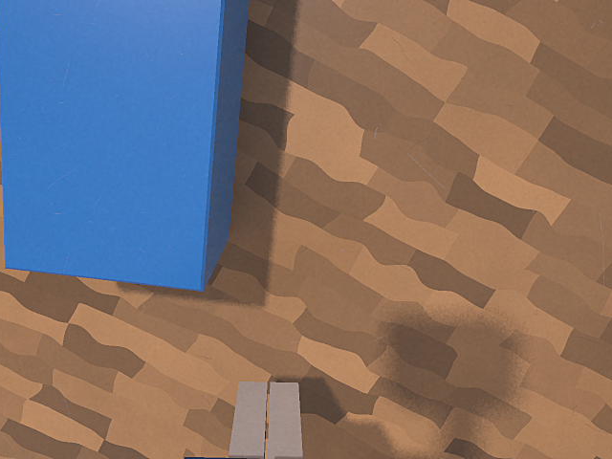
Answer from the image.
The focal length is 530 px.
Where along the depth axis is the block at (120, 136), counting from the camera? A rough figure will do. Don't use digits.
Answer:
one hundred thirty-five millimetres
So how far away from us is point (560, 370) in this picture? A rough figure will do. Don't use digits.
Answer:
two hundred sixteen millimetres
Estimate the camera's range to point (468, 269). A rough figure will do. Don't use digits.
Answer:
two hundred five millimetres
